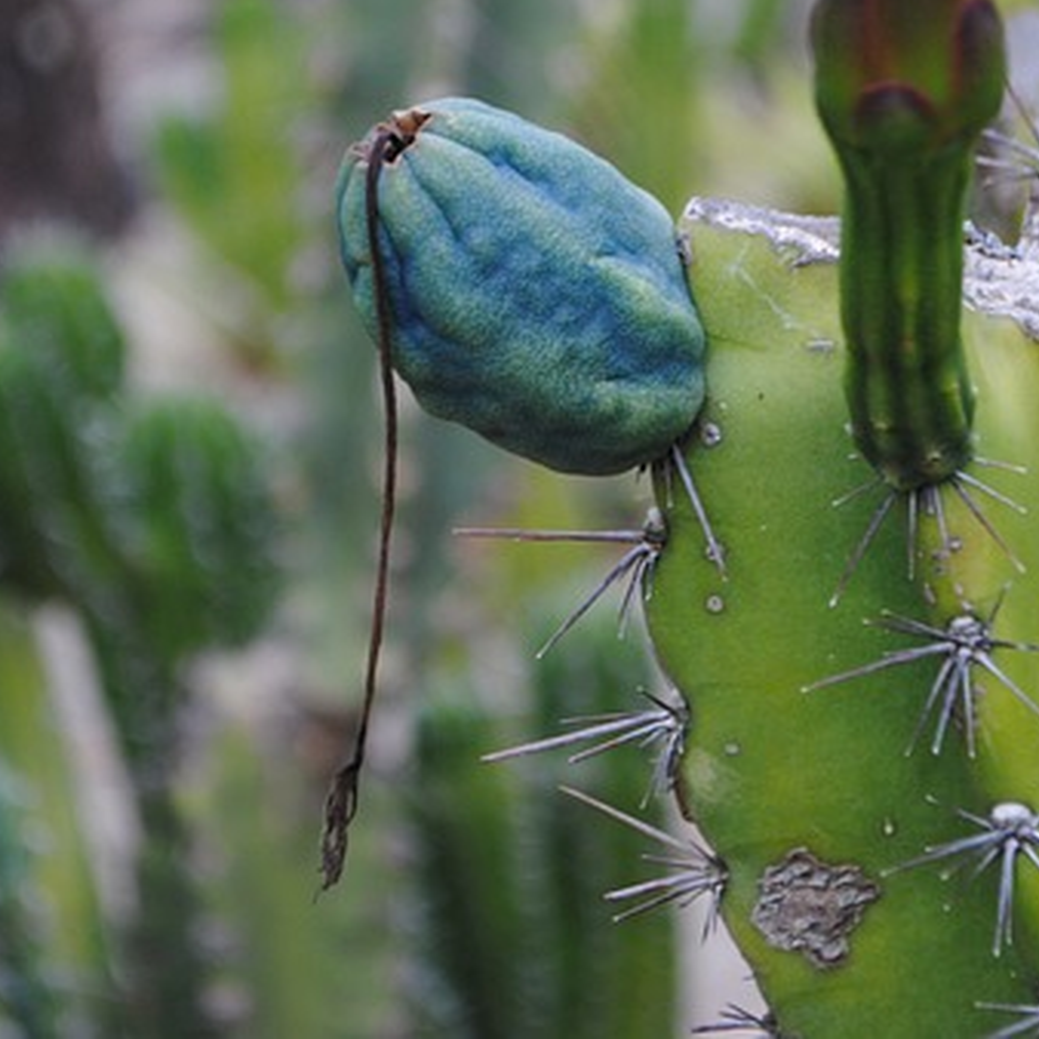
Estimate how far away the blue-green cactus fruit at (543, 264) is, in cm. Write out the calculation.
Endpoints: (520, 116), (522, 459)
Real size ≈ 4.5 cm
Apparent size = √((522 - 520)² + (459 - 116)²) = 343 px
Focal length ≈ 6650 px
Distance = focal length × real size / apparent size = 6650 × 4.5 / 343 = 87.2 cm
